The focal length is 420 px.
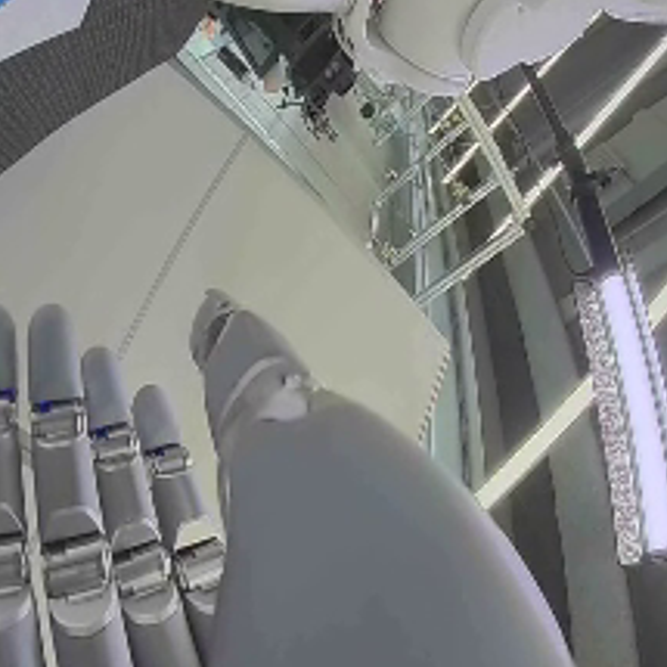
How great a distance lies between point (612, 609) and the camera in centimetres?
175.3

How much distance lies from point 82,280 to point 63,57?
841 millimetres

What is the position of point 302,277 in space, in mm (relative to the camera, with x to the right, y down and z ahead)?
(-101, -149, 1403)

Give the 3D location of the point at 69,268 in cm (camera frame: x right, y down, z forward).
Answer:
(-71.0, -17.6, 102.1)

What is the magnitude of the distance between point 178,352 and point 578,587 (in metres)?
2.26

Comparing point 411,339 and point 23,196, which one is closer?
point 23,196

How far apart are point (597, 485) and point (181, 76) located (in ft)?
8.33

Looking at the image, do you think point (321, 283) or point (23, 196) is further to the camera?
point (321, 283)

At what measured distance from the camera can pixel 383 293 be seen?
1.50 metres

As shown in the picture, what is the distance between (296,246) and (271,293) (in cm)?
15.9

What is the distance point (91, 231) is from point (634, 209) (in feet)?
13.68

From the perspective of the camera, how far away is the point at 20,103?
30.9 centimetres

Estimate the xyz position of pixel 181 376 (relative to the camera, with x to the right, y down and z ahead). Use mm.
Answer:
(-451, 94, 1196)

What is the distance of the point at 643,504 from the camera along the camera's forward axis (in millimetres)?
490

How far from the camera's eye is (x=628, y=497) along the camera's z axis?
0.51 metres

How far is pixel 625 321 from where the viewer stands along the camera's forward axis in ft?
1.96

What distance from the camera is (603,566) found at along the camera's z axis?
1.89 m

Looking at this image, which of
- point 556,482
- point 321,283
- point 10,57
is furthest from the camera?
point 556,482

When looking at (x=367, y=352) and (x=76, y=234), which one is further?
(x=367, y=352)

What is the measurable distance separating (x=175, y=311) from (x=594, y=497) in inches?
90.38

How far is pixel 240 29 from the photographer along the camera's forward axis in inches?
76.61

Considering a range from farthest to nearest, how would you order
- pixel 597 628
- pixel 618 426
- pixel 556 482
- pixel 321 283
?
pixel 556 482, pixel 597 628, pixel 321 283, pixel 618 426

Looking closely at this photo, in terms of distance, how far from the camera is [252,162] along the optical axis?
1.41 m
